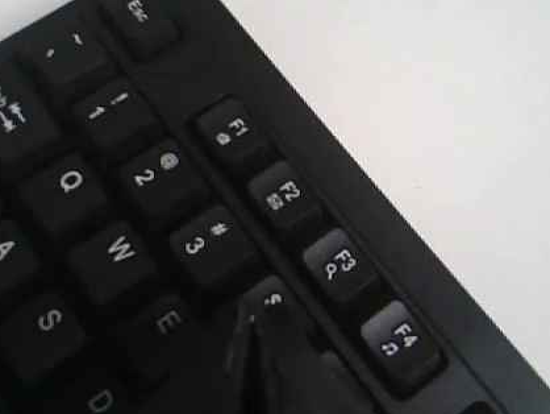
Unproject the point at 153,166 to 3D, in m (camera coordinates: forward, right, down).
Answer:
(0.140, -0.027, -0.009)

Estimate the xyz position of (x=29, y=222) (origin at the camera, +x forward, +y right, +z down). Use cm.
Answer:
(13.5, -5.2, 0.3)

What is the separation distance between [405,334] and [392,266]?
0.049ft

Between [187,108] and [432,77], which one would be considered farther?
[432,77]

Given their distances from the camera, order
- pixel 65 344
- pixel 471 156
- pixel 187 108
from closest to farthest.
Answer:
1. pixel 65 344
2. pixel 187 108
3. pixel 471 156

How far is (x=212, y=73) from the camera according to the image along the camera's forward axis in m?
0.15

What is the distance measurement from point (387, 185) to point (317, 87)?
0.03 metres

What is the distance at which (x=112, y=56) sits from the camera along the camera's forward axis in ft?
0.49

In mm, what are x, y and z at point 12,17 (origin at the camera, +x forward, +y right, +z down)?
(171, -70, -50)

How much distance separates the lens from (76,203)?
136 mm

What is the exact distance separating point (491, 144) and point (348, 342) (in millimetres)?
75

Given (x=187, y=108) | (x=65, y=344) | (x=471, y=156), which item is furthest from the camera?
(x=471, y=156)

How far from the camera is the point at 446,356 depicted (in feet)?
0.44

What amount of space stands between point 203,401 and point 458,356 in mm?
71

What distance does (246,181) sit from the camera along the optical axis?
0.14 meters

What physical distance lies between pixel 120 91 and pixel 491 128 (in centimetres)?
9.8

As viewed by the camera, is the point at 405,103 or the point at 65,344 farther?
the point at 405,103

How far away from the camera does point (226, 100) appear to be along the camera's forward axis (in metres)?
0.15

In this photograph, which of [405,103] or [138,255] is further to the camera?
[405,103]

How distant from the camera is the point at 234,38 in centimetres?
15.6

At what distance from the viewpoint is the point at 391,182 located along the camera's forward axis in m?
0.17

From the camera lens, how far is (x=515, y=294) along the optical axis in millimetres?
162
